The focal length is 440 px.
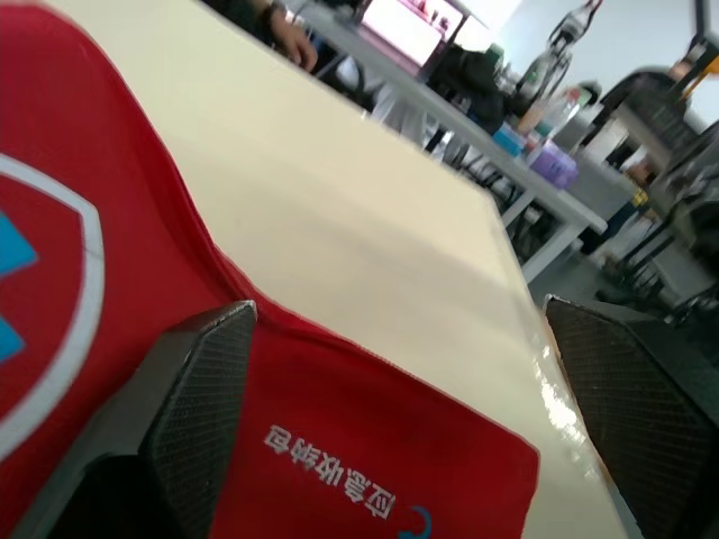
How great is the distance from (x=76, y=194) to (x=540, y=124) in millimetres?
1303

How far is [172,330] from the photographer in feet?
0.246

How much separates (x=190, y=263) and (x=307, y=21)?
1.131m

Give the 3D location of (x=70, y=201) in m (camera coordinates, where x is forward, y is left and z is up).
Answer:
(0.090, 0.059, 0.014)

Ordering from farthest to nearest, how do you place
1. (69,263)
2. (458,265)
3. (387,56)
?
(387,56)
(458,265)
(69,263)

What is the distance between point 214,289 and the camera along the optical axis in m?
0.113

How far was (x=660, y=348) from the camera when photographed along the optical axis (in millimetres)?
68

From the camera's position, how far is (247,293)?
124mm

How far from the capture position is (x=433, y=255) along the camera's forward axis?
32.6cm

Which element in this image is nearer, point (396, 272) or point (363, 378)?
point (363, 378)

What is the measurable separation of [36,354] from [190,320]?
0.025 m

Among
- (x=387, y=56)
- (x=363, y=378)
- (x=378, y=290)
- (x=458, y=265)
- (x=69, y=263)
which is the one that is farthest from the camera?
(x=387, y=56)

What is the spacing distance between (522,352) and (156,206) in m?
0.258

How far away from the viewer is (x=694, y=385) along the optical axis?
61 millimetres

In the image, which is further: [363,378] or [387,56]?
[387,56]

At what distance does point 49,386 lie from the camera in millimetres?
72

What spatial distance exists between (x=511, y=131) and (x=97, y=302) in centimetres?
119.9

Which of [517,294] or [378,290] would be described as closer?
[378,290]

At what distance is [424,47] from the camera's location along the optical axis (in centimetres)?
120.9

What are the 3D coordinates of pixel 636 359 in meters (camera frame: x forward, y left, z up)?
(0.070, -0.044, -0.014)

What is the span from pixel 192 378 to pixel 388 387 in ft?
0.187

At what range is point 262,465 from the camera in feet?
0.314

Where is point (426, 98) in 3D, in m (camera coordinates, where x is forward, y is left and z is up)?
(1.088, -0.162, 0.429)
